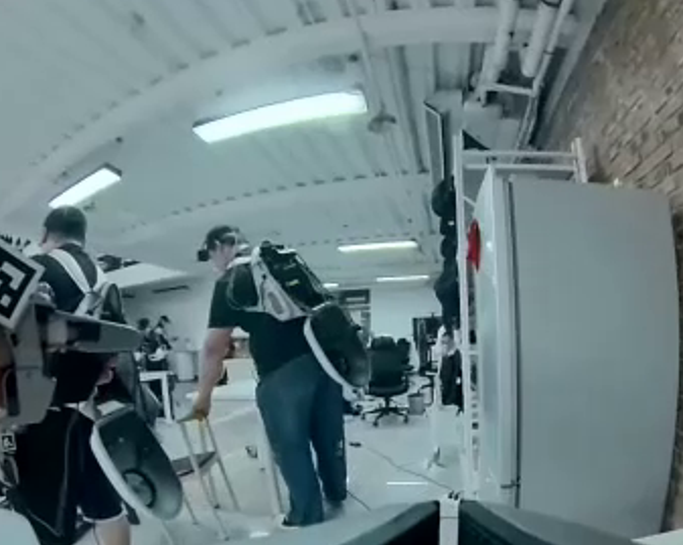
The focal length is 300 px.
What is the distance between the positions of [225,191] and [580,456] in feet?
13.656

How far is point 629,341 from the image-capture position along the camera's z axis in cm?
53.2

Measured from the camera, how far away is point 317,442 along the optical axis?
5.242ft

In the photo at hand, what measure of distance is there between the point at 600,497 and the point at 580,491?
71 millimetres

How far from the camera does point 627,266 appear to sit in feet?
1.881

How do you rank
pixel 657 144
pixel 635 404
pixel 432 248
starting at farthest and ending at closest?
1. pixel 432 248
2. pixel 657 144
3. pixel 635 404

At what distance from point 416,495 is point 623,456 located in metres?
1.501

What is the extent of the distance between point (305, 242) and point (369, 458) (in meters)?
3.190

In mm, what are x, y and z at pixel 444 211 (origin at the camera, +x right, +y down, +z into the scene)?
(445, -286, 1348)

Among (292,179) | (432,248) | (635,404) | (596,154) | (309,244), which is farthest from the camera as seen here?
(309,244)

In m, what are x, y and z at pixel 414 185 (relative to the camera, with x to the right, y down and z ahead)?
(0.774, -0.998, 3.456)

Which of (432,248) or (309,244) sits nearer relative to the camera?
(432,248)

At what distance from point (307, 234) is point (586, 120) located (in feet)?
12.663

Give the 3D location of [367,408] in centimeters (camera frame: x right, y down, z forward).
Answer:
(31.3, 197.4, 426.0)

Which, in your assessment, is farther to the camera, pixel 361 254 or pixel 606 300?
pixel 361 254

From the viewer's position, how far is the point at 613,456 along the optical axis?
18.77 inches

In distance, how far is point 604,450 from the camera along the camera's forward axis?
1.605ft

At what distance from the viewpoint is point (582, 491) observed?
19.03 inches

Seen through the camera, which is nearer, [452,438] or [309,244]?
[452,438]

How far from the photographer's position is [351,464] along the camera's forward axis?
2289 millimetres

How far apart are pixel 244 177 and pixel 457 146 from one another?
279.0 centimetres

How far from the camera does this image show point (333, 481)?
158.1 cm

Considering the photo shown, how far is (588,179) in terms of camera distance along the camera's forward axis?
1175 mm
